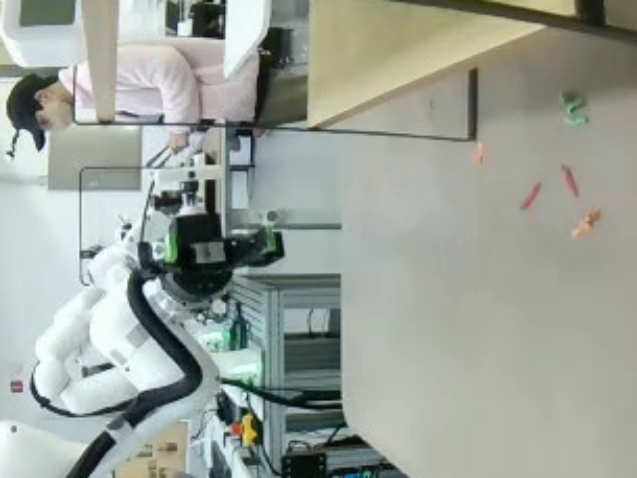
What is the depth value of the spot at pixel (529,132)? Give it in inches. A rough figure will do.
Maybe 30 inches.

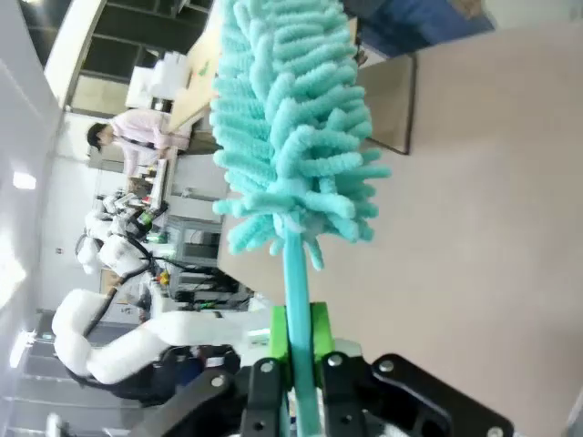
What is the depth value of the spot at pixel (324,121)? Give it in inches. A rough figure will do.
Maybe 5 inches.

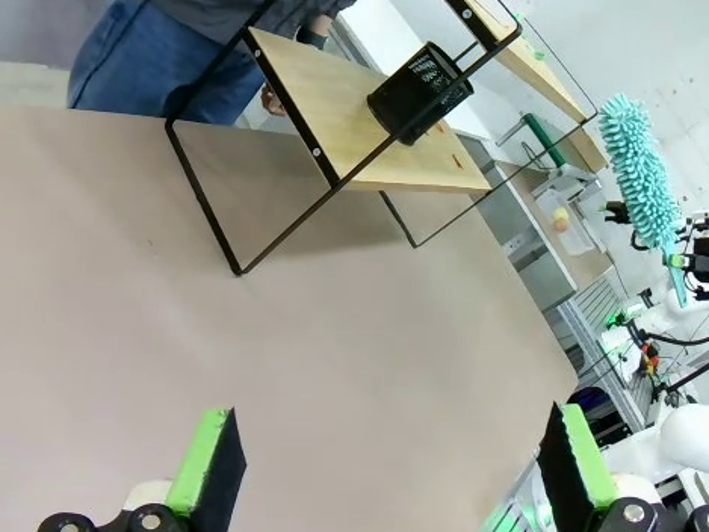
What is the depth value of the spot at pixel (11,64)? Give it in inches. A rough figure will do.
Maybe 63 inches.

